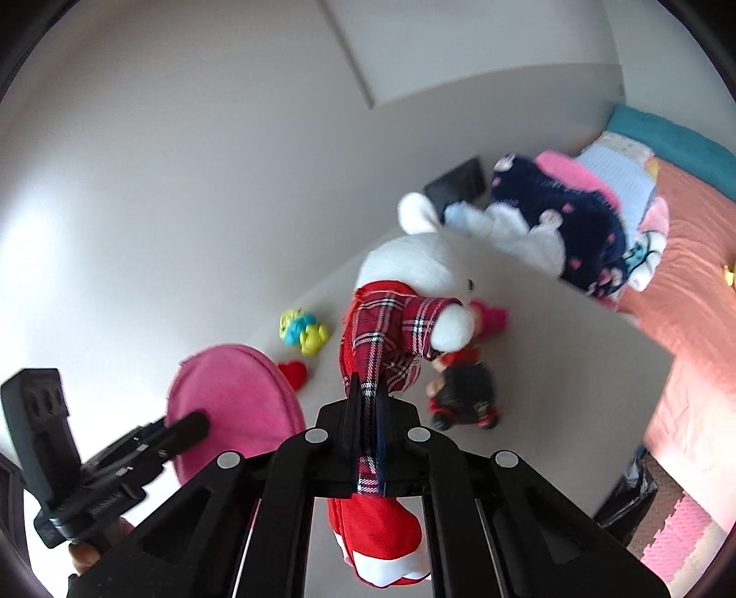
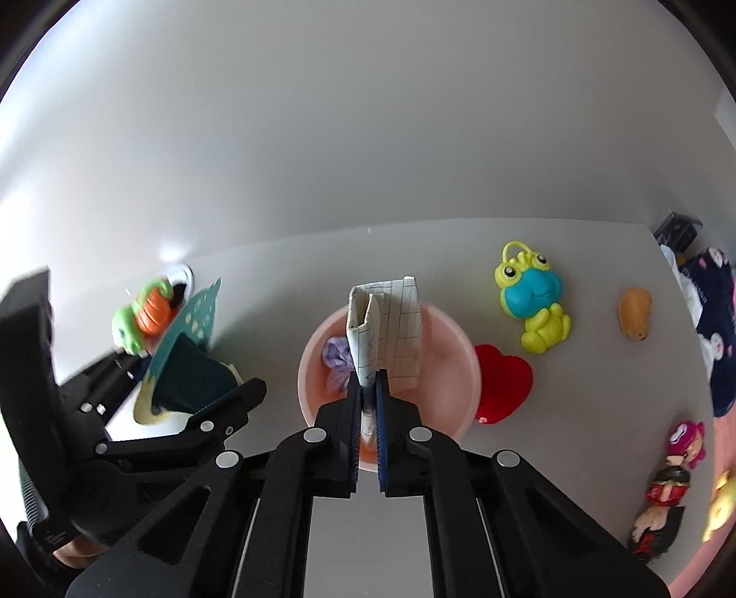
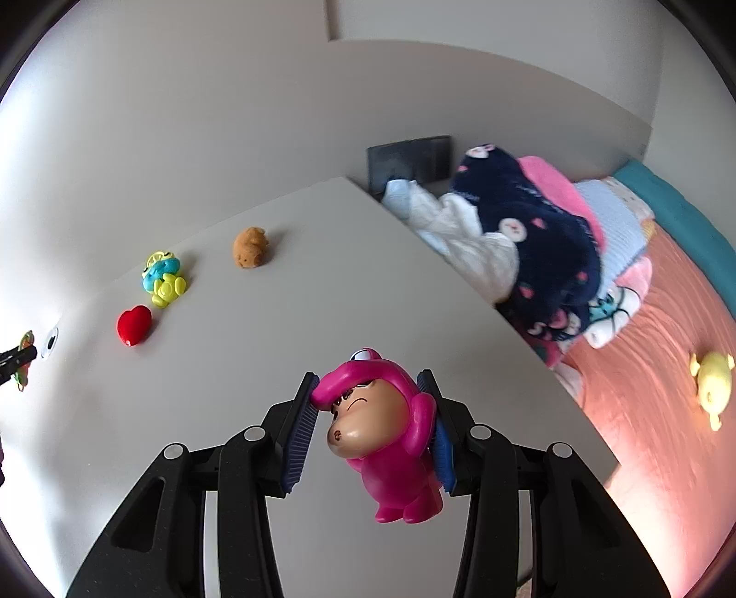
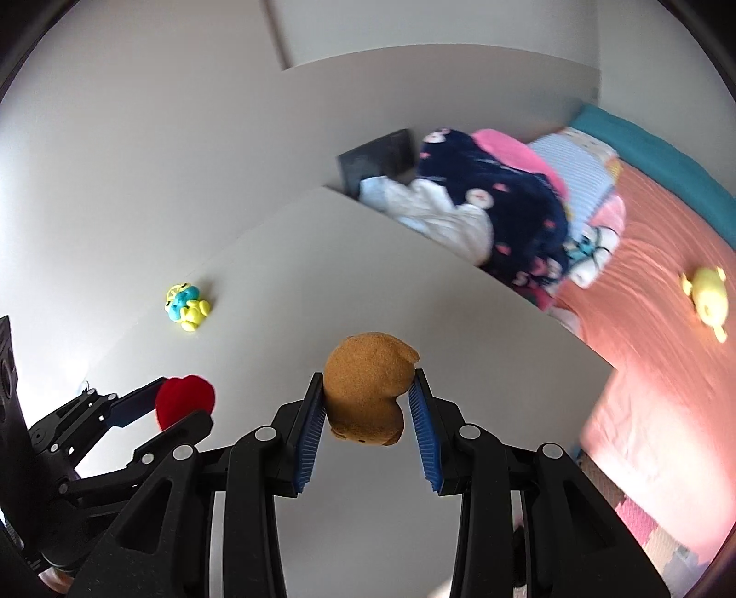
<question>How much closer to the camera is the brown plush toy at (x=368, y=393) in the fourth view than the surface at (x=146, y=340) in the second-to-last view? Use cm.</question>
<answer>13.4</answer>
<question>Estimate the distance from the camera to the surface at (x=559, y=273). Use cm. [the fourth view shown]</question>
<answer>41.8</answer>
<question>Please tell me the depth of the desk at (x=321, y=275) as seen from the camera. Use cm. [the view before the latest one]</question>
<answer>27.0</answer>
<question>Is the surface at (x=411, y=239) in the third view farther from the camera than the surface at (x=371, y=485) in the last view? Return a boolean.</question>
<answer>True</answer>
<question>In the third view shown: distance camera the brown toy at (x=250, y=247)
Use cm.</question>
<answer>27.1</answer>
